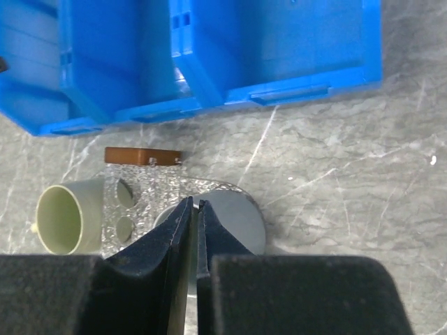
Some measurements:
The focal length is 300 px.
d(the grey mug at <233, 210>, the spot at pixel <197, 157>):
10.3 centimetres
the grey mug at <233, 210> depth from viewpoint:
30.9 centimetres
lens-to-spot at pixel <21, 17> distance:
42.0 centimetres
